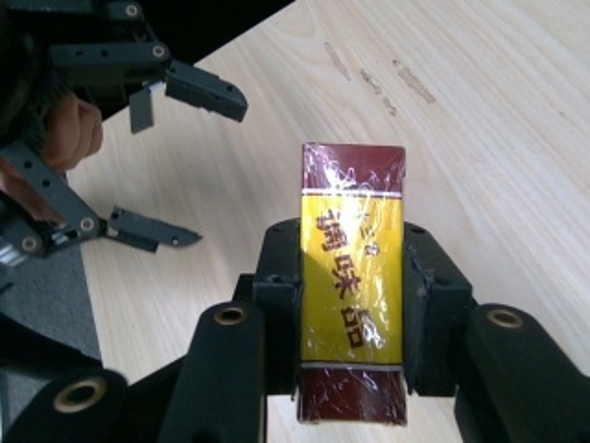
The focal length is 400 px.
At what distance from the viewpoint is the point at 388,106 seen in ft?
0.94

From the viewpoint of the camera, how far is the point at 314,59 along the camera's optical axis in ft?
1.07

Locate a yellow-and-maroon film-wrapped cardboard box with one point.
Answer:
(353, 277)

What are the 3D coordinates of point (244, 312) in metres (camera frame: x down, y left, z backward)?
(0.016, 0.009, -0.072)

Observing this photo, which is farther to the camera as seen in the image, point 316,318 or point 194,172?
point 194,172

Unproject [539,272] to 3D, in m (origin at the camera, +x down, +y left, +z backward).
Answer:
(0.028, -0.134, -0.216)

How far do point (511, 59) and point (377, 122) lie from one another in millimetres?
99

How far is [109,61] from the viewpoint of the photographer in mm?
181

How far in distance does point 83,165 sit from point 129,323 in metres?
0.16

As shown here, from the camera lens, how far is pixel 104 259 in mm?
316

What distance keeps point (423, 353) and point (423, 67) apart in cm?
26.2

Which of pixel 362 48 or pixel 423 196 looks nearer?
pixel 423 196

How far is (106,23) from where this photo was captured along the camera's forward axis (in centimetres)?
18.4

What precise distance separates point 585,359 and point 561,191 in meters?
0.09

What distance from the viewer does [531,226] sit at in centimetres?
22.6

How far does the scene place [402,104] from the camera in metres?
0.28

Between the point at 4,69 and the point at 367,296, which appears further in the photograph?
the point at 4,69

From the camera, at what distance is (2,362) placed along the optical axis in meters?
0.44
